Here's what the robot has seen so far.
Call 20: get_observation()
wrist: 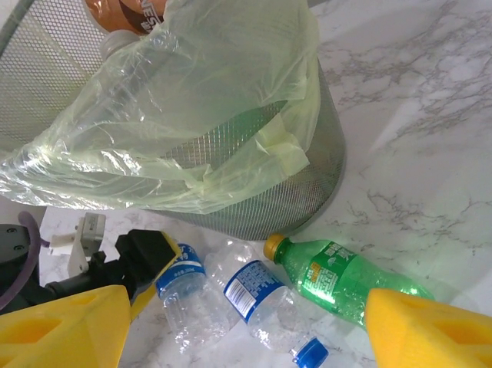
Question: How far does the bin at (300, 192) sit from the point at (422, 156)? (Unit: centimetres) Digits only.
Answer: 14.7

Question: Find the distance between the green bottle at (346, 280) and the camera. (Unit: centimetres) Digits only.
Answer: 26.2

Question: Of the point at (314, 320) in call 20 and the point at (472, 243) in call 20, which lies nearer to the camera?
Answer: point at (472, 243) in call 20

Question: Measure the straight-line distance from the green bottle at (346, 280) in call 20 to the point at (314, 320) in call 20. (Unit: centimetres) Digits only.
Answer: 8.4

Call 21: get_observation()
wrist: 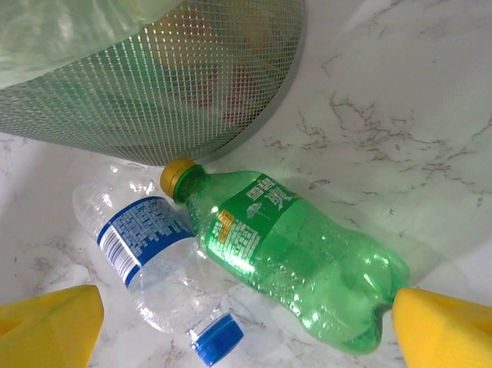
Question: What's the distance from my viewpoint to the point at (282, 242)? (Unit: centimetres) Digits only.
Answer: 15.4

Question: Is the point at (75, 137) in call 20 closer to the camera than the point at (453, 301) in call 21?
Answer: No.

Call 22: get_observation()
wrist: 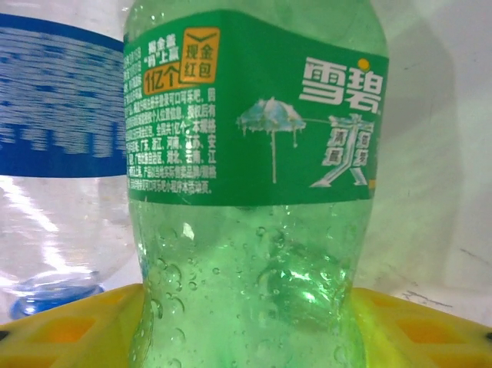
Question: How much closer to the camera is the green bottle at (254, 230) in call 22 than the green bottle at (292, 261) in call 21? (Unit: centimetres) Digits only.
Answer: 8.2

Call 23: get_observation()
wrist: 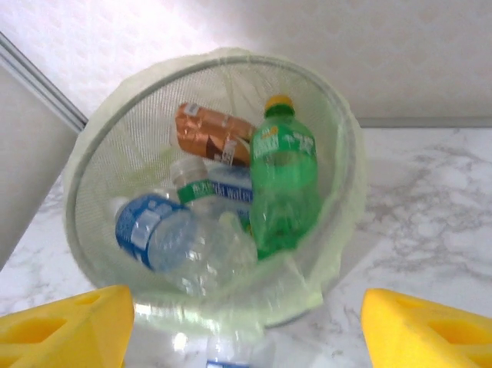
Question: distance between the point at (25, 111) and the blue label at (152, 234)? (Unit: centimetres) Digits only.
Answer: 70.4

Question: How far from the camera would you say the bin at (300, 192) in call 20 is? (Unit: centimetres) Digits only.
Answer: 28.8

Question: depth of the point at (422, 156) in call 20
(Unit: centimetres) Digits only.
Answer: 32.3

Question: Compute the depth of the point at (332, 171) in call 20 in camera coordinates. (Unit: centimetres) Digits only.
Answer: 32.4

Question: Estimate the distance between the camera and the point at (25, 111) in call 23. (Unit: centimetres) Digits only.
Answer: 73.2

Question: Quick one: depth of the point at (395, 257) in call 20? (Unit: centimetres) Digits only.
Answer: 30.2

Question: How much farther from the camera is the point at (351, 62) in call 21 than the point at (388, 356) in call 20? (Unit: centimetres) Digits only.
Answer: 13.0

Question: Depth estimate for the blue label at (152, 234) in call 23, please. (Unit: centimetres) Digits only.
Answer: 24.8

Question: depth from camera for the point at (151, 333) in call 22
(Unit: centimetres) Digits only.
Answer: 7.9

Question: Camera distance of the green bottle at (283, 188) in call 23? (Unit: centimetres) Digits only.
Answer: 24.1

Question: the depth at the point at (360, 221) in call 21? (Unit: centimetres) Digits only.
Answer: 19.4

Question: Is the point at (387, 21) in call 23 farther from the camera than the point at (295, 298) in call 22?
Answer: Yes.

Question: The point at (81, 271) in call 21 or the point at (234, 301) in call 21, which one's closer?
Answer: point at (234, 301) in call 21

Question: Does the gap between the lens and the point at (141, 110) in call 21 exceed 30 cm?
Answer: No.

